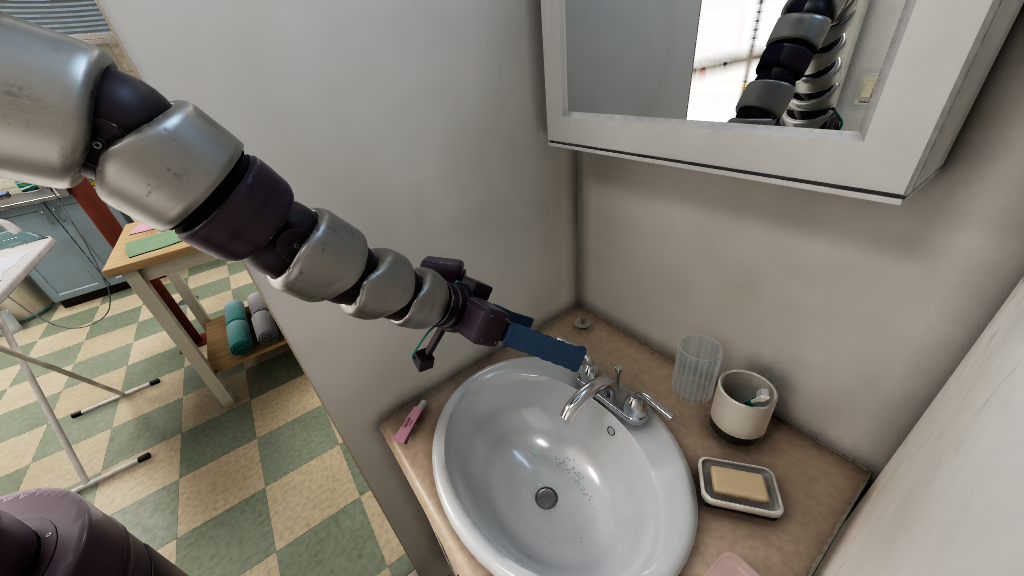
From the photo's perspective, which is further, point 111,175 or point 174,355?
point 174,355

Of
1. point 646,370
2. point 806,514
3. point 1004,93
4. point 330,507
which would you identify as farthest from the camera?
point 330,507

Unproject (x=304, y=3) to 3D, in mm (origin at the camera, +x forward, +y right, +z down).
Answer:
(468, -257, -352)

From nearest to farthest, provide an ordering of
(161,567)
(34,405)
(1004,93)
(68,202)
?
(1004,93) → (161,567) → (34,405) → (68,202)

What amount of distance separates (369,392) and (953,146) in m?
0.896

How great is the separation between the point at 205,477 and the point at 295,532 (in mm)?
582

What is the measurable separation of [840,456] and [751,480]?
0.606ft

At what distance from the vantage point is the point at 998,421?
0.480 feet

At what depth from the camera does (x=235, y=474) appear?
5.357 feet

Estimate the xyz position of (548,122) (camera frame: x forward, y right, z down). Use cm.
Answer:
(68.1, 6.6, -29.8)

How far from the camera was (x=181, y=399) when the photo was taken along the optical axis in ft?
6.764

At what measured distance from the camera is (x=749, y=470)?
59.6cm

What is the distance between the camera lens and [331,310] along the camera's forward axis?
63.8 cm

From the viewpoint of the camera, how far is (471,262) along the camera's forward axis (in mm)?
774

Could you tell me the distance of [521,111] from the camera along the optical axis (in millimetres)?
709

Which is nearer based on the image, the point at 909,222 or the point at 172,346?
the point at 909,222

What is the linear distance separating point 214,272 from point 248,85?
3.754 meters

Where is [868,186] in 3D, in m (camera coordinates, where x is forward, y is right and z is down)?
(0.366, 0.344, -0.098)

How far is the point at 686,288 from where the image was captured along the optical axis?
74.1cm

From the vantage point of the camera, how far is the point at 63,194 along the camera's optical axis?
6.172ft

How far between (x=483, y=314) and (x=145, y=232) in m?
2.195

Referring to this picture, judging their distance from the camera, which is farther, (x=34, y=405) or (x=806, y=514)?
(x=34, y=405)

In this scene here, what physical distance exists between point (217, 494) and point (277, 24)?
6.102ft
